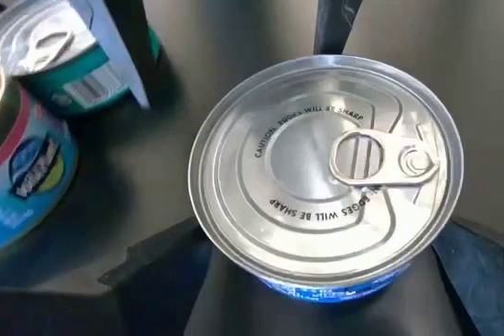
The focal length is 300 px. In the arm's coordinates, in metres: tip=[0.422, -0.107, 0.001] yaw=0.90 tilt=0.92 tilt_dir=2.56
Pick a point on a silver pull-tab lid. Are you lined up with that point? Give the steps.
Silver pull-tab lid: pixel (409, 167)
Spot straight below the gripper: (326, 223)
Error right in the picture ≈ 0.022 m
Error up in the picture ≈ -0.003 m
Picture right, in the arm's axes = (cos(yaw), sin(yaw)) = (cos(0.90), sin(0.90)) = (0.622, 0.783)
Picture up, in the arm's axes = (-sin(yaw), cos(yaw)) = (-0.783, 0.622)
Move = error right * picture right + error up * picture up = 0.022 * (0.622, 0.783) + (-0.003) * (-0.783, 0.622) = (0.016, 0.015) m
New position = tip + move = (0.422, -0.107) + (0.016, 0.015) = (0.438, -0.092) m
Length of the move = sqrt(0.016^2 + 0.015^2) = 0.022 m
Lined up (within 0.02 m)? 0.022 >= 0.02, so no
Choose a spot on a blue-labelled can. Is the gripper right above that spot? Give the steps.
Blue-labelled can: pixel (37, 152)
Spot straight below the gripper: (326, 223)
Error right in the picture ≈ -0.112 m
Error up in the picture ≈ 0.027 m
Picture right, in the arm's axes = (cos(yaw), sin(yaw)) = (cos(0.90), sin(0.90)) = (0.622, 0.783)
Picture up, in the arm's axes = (-sin(yaw), cos(yaw)) = (-0.783, 0.622)
Move = error right * picture right + error up * picture up = -0.112 * (0.622, 0.783) + 0.027 * (-0.783, 0.622) = (-0.091, -0.071) m
New position = tip + move = (0.422, -0.107) + (-0.091, -0.071) = (0.331, -0.178) m
Length of the move = sqrt((-0.091)^2 + (-0.071)^2) = 0.115 m
Lined up (within 0.02 m)? 0.115 >= 0.02, so no
